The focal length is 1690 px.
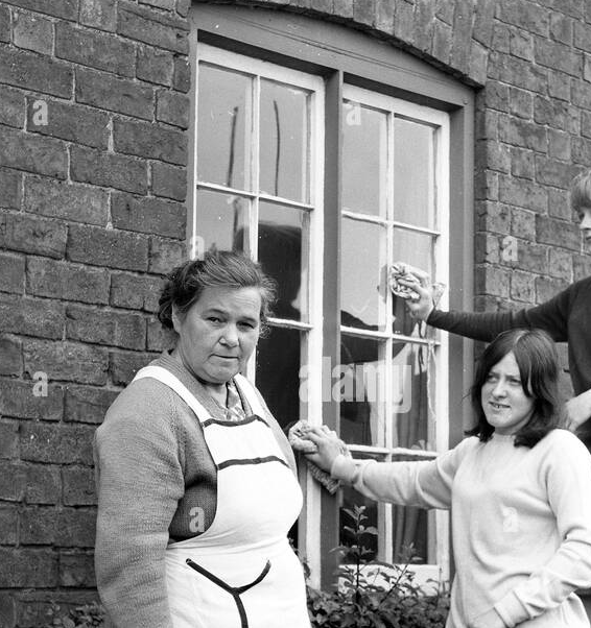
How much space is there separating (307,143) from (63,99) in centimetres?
113

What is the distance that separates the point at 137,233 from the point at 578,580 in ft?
5.47

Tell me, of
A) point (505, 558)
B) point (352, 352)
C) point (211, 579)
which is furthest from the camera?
point (352, 352)

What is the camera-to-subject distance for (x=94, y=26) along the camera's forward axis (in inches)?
200

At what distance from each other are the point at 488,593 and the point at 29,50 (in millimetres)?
2029

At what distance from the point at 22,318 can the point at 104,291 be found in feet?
1.03

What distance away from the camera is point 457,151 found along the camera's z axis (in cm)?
638

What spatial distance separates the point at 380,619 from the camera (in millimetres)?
5035

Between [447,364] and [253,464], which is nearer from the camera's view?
[253,464]

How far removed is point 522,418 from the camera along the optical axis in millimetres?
4873

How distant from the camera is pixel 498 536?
15.8ft

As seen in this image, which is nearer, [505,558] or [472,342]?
[505,558]

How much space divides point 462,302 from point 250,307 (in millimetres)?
2139

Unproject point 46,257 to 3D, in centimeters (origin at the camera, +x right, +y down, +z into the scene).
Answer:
(-71, -16, 486)

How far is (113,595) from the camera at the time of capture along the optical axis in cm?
386

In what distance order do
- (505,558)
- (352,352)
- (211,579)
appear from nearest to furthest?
(211,579) < (505,558) < (352,352)

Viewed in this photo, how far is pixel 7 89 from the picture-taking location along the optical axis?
4831mm

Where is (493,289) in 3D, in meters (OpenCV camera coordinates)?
(0.73, -0.09, 6.23)

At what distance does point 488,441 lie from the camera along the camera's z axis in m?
4.99

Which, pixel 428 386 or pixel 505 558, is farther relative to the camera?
pixel 428 386

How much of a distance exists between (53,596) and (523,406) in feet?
4.74

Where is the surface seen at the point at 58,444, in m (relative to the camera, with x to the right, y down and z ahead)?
(-0.67, 0.37, 4.79)

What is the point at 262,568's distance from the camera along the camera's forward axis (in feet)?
13.6
